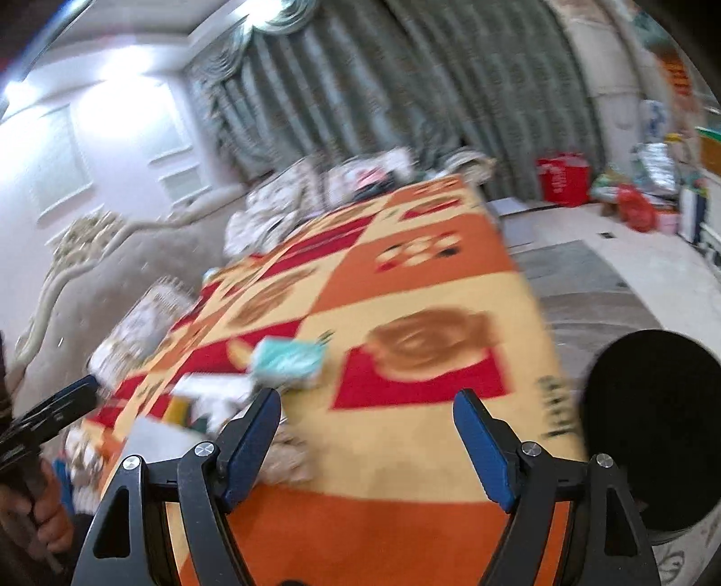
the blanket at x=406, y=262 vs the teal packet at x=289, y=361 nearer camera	The teal packet.
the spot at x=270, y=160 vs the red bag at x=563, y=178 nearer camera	The red bag at x=563, y=178.
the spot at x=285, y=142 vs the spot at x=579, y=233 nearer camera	The spot at x=579, y=233.
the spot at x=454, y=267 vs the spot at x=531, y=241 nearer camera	The spot at x=454, y=267.
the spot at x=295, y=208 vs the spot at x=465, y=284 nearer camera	The spot at x=465, y=284.
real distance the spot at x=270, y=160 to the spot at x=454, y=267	2.17 m.
